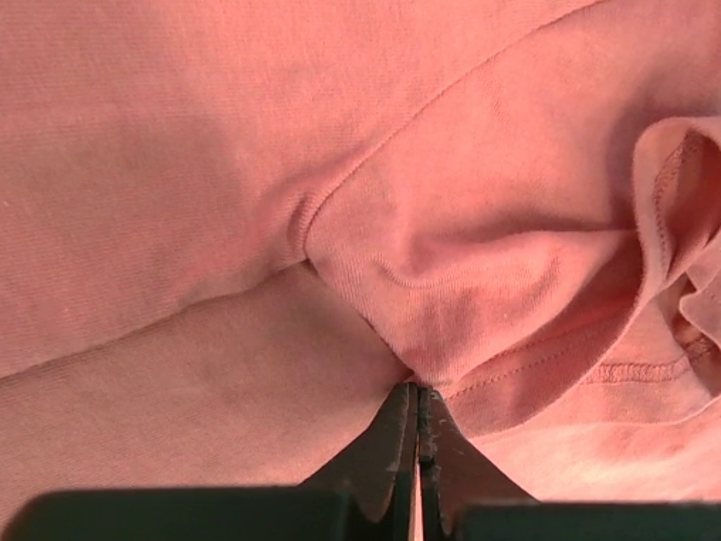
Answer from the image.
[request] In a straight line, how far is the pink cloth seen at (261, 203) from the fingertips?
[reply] 3 in
